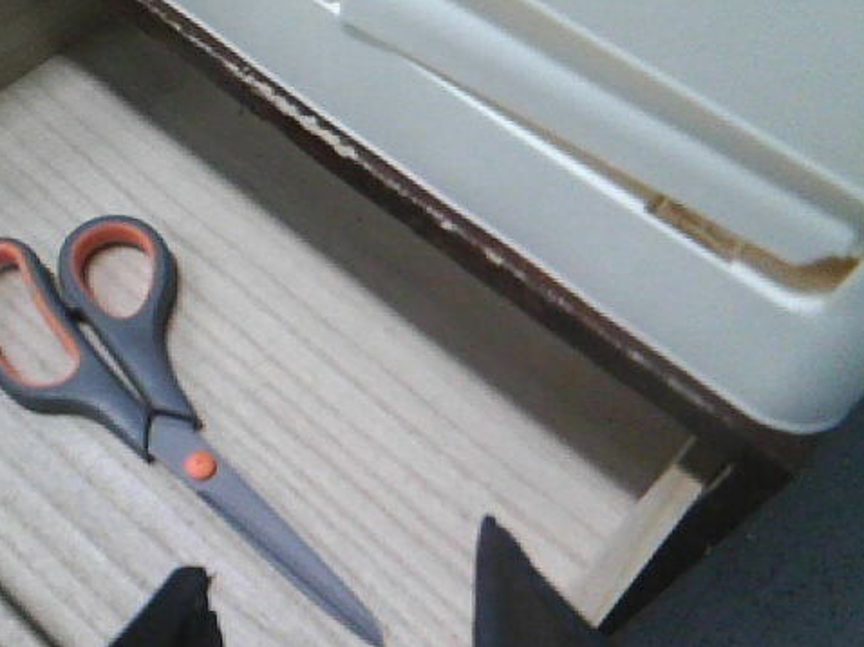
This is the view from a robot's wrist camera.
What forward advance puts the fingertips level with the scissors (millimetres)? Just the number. 177
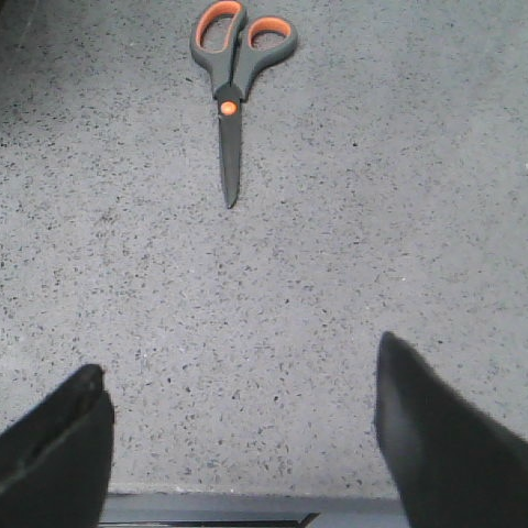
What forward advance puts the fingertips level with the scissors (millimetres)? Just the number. 307
